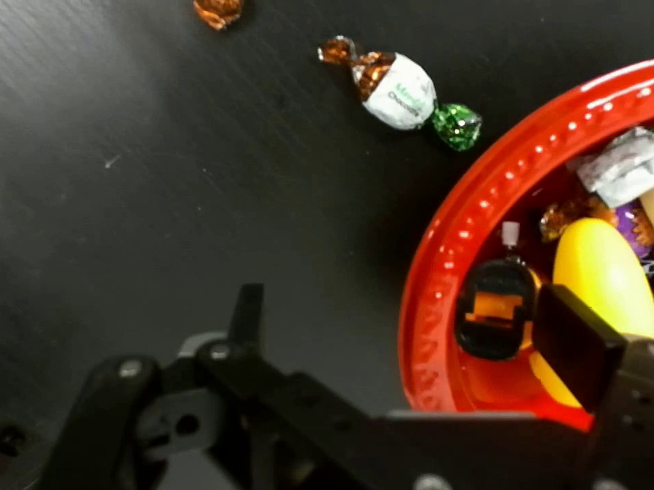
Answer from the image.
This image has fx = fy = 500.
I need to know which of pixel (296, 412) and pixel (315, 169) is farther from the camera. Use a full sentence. Of pixel (296, 412) and pixel (315, 169), the one sitting further away is pixel (315, 169).
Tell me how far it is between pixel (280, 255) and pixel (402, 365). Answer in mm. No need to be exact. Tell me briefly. The estimated distance from pixel (402, 365) to pixel (280, 255) is 72 millimeters.
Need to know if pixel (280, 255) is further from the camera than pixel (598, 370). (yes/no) yes
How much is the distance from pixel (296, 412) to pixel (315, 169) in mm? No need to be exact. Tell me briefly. Pixel (296, 412) and pixel (315, 169) are 120 millimeters apart.
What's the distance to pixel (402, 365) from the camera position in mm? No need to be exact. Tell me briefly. The scene depth at pixel (402, 365) is 162 millimeters.
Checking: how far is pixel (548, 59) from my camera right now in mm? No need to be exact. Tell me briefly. Pixel (548, 59) has a depth from the camera of 186 millimeters.
